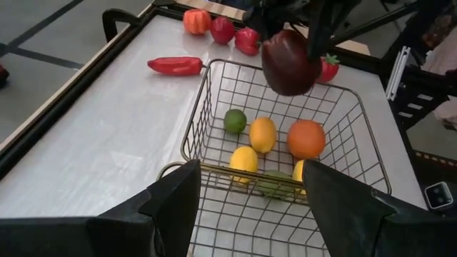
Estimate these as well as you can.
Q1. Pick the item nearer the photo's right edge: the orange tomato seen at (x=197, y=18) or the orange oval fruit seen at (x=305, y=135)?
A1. the orange oval fruit

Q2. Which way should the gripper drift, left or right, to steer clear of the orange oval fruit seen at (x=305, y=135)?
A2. left

